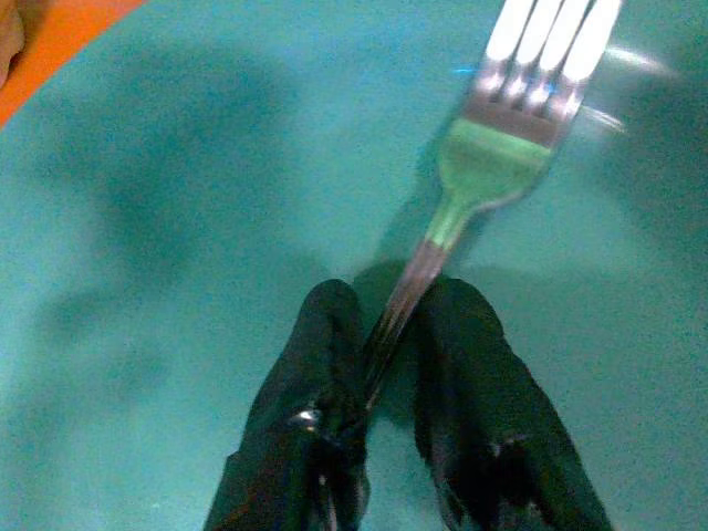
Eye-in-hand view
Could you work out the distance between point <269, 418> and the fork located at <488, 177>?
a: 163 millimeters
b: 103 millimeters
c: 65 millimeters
c
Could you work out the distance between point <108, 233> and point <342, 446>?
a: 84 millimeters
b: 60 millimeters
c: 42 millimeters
a
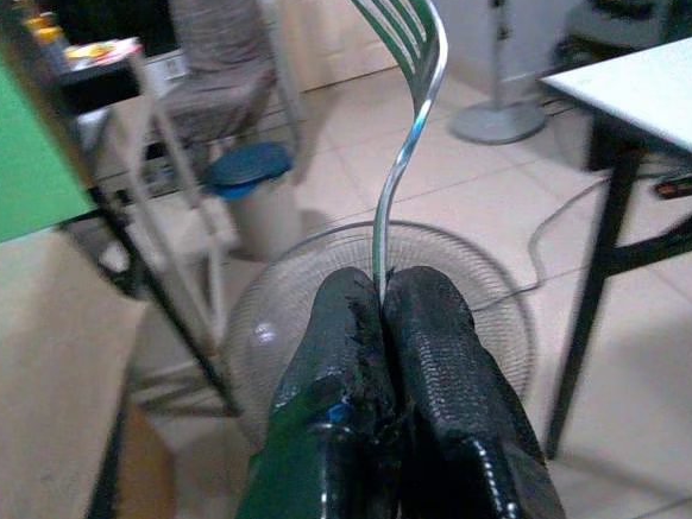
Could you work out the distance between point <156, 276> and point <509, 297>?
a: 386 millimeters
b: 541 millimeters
b
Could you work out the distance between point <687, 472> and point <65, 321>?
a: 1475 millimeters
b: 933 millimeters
b
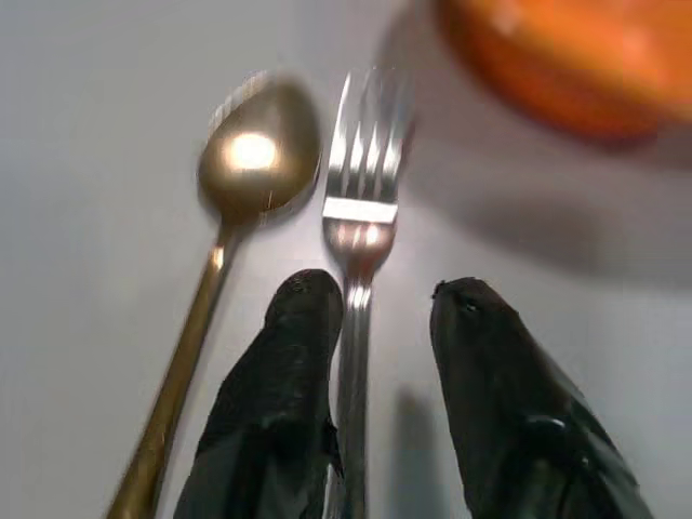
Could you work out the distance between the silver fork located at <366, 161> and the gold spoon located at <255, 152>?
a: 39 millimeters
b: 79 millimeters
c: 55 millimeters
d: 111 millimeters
a
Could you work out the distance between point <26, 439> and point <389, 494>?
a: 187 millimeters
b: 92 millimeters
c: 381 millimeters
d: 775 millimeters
b
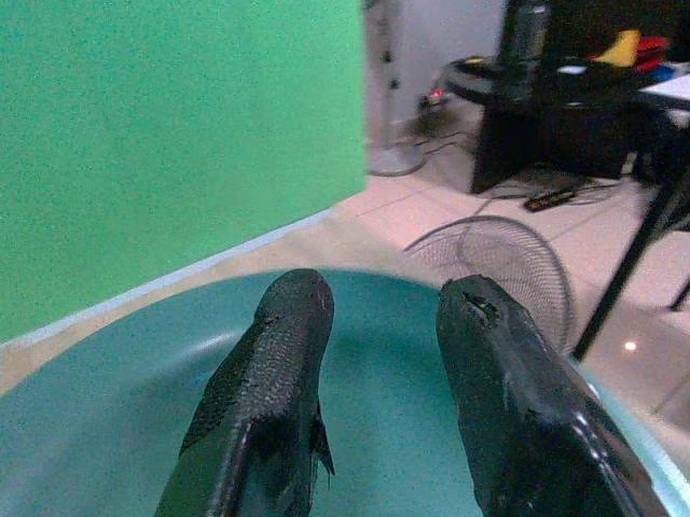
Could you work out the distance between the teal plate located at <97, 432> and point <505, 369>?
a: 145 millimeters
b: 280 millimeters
a
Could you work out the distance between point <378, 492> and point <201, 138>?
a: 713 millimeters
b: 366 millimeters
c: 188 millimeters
c
